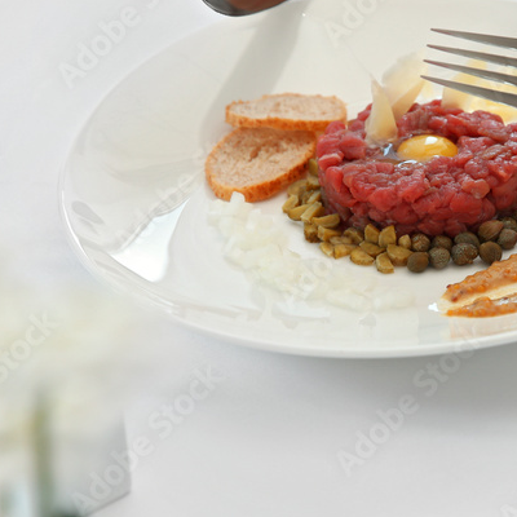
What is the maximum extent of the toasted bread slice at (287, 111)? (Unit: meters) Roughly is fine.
0.05 m
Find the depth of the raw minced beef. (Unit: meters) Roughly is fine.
0.60 m
